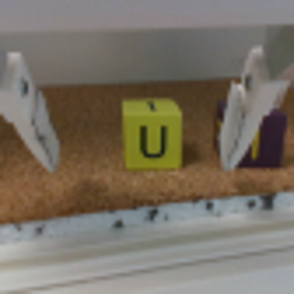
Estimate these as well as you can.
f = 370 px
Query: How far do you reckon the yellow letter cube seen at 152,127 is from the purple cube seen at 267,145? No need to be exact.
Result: I'd say 7 cm.
